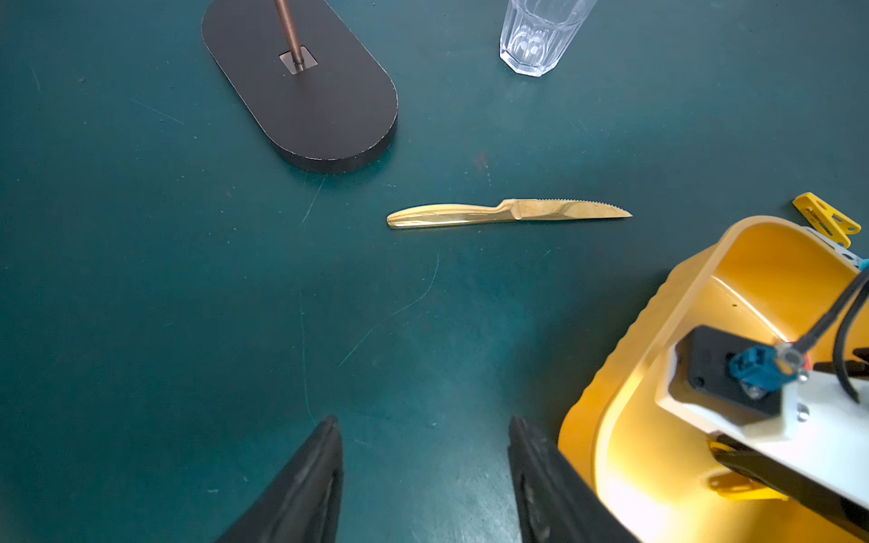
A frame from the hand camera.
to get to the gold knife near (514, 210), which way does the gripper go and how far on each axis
0.073 m to the right, 0.009 m up and 0.192 m forward

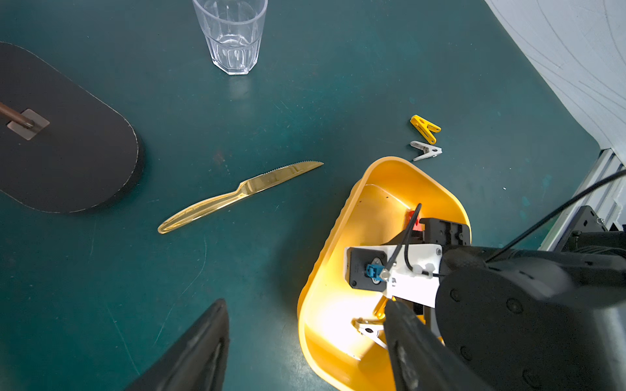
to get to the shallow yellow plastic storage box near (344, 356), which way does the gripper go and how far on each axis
0.042 m to the right, 0.203 m down and 0.092 m forward

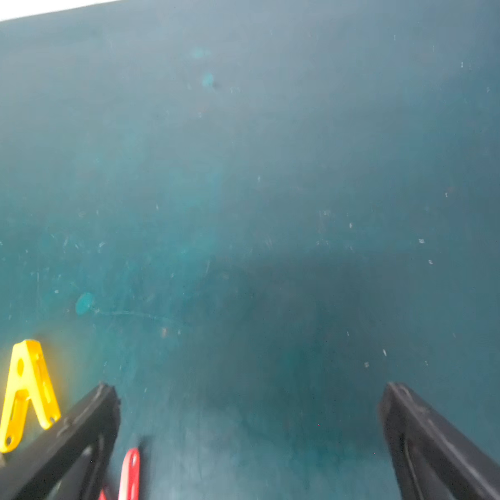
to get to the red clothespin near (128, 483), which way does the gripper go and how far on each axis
0.065 m to the left, 0.088 m down and 0.020 m forward

